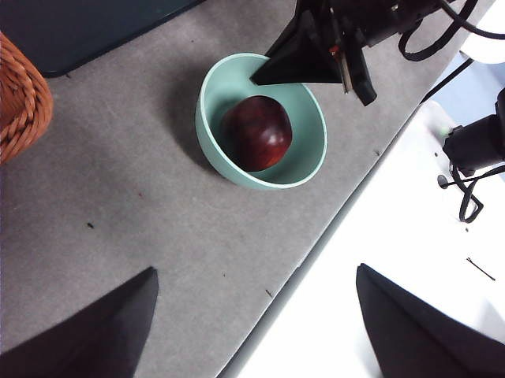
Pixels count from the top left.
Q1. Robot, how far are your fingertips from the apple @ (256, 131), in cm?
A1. 18.0cm

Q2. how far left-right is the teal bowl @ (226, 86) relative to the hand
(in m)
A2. Left: 0.030m

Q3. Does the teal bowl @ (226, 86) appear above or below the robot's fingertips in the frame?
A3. Above

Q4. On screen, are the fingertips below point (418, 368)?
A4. No

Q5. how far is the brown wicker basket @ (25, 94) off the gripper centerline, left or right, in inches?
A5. Left: 5.5in

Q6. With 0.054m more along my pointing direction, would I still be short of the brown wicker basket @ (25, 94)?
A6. Yes

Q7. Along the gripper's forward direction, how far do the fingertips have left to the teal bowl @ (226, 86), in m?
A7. 0.232m

